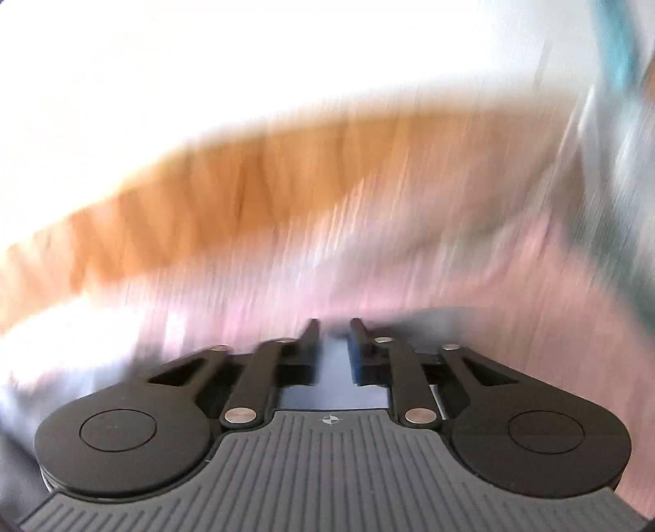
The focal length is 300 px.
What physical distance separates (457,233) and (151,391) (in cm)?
35.7

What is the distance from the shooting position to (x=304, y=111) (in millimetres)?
282

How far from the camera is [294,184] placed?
0.318m

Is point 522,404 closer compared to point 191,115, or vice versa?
point 522,404

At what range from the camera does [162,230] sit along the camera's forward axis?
31.9 cm

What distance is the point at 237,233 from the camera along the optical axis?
0.338 m

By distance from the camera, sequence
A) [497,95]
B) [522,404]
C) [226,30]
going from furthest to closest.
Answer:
[497,95]
[226,30]
[522,404]

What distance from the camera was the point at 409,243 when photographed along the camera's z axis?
13.77 inches

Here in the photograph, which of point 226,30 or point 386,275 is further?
point 386,275

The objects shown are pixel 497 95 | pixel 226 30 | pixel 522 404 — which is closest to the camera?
pixel 522 404

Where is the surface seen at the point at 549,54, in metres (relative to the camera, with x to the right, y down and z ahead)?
(0.305, -0.297, 0.275)

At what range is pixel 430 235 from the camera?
349 millimetres

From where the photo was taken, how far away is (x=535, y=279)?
0.336 metres

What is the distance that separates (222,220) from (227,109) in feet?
0.399

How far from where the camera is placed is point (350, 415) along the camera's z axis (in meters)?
0.061

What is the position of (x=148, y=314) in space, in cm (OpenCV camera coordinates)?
(-24.0, 6.4, 34.9)

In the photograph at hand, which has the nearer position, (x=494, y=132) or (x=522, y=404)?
(x=522, y=404)

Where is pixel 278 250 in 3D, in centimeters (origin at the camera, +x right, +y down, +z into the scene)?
(-6.2, -1.8, 35.1)

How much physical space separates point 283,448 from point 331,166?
0.297 meters

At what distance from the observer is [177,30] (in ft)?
0.687

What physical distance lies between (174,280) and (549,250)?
49.5 cm

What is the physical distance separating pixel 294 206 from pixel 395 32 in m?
0.225

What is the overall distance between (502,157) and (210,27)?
13.96 inches
